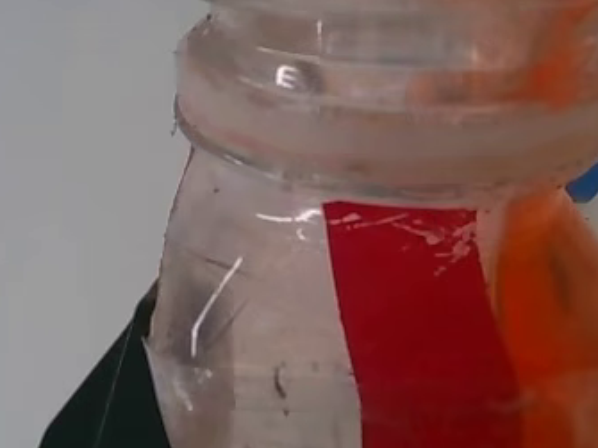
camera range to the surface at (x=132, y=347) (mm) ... 75
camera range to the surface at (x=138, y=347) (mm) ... 75
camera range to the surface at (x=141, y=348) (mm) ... 75
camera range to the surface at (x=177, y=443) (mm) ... 66
